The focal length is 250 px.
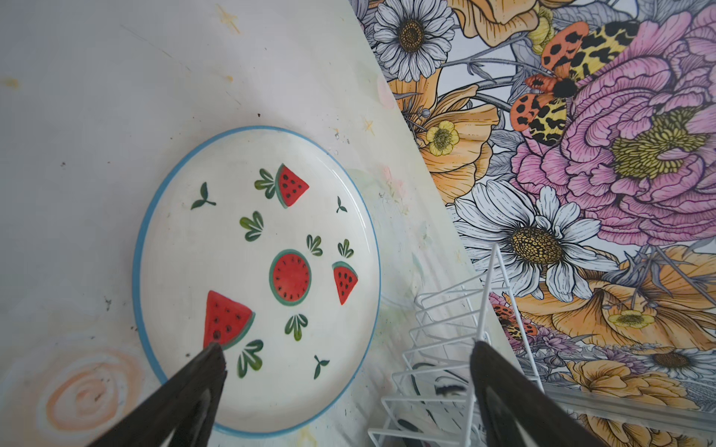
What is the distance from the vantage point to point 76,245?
0.123m

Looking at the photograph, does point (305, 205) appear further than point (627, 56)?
No

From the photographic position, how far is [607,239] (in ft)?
1.497

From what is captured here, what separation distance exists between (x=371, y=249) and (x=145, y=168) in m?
0.201

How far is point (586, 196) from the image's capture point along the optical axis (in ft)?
1.408

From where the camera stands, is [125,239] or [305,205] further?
[305,205]

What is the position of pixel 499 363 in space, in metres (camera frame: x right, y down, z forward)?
(0.049, 0.045, 0.081)

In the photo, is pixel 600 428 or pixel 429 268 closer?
pixel 429 268

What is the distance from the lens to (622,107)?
0.347 metres

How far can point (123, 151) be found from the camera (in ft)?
0.472

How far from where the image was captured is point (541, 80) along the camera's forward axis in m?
0.365

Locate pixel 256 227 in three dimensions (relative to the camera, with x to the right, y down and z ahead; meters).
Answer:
(-0.070, 0.008, 0.189)

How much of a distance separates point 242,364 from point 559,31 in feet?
1.629

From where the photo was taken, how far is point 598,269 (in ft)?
1.627

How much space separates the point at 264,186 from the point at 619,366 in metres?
0.924

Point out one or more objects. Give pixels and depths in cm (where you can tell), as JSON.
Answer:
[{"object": "plate", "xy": [256, 278], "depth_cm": 18.1}, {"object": "rack", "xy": [445, 336]}]

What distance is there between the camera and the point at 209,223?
0.542 feet

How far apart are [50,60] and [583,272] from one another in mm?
761
